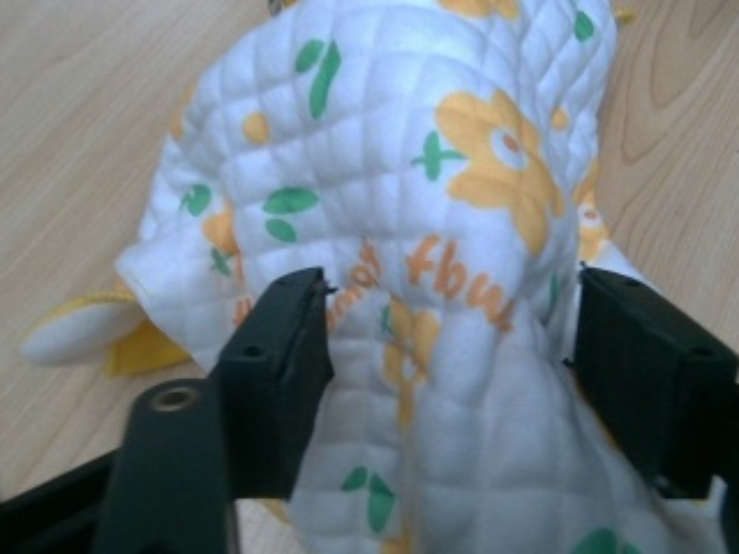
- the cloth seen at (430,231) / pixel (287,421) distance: 3 centimetres
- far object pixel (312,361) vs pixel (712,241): Pixel (712,241)
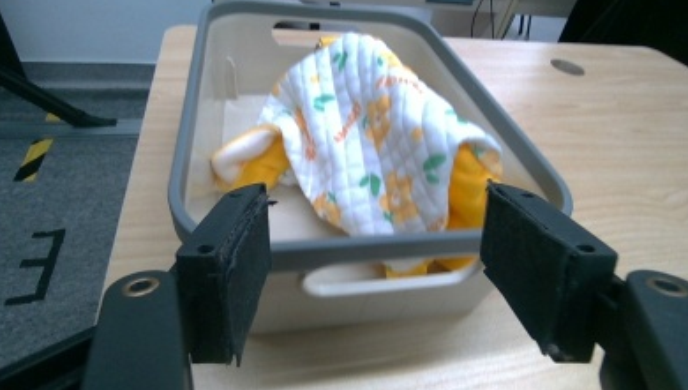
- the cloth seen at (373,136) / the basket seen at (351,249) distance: 10 centimetres
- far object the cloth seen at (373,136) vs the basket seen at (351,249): The cloth
